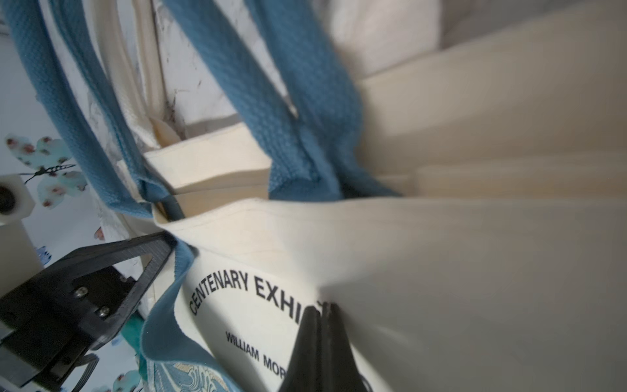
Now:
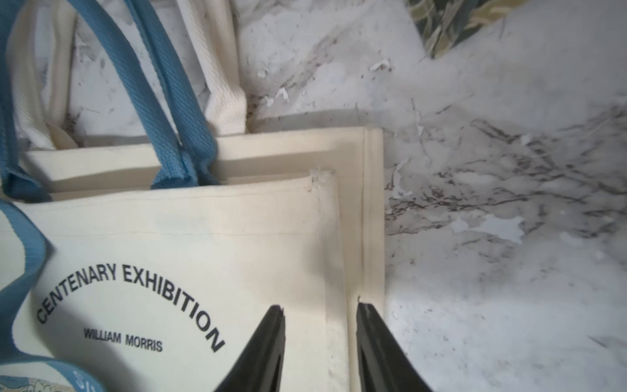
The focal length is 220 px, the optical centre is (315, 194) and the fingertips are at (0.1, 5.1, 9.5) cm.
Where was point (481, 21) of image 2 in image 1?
out of view
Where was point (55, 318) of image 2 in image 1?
[202, 312]
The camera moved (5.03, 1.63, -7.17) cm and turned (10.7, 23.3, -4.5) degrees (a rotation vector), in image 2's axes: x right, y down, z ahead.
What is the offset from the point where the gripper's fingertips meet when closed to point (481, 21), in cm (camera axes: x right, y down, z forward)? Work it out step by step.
Match in image 1: out of view, so can't triangulate
Depth ≈ 10.5 cm
Right of the camera ≈ 8.0 cm
Down from the camera ≈ -7.8 cm
Offset = (right, down, depth) - fingertips = (8.0, -7.8, 10.5) - (0.1, 5.1, 9.5) = (7.9, -12.9, 1.0) cm
Would the fingertips close on that exact spot? no
